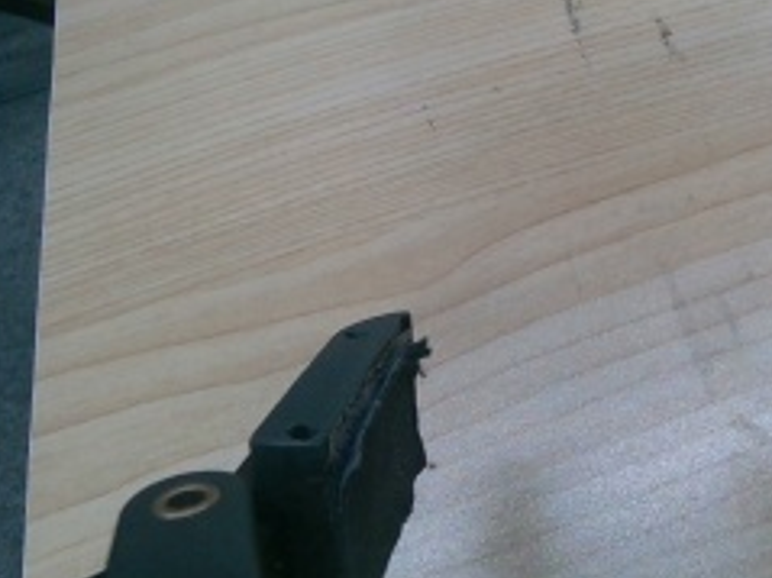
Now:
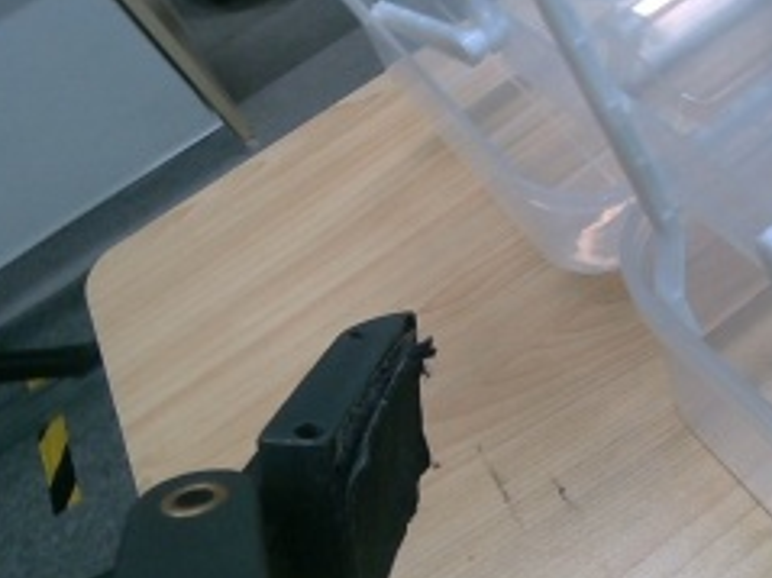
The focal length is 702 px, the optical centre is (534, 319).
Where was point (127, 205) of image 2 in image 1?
out of view
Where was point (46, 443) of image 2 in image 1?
hidden
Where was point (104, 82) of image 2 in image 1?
out of view
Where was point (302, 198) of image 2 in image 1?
out of view
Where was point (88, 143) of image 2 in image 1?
out of view
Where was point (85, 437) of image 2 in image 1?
hidden
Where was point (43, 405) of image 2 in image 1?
hidden
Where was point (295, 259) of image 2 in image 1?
out of view
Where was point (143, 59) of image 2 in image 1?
out of view
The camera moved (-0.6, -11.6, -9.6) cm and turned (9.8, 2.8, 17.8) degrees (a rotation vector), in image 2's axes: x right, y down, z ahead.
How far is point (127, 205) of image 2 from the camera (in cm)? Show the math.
Same point in image 1: out of view, so can't triangulate
Depth by eye ≈ 134.5 cm
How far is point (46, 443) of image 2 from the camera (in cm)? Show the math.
Same point in image 1: hidden, so can't triangulate
Depth by eye ≈ 116.1 cm
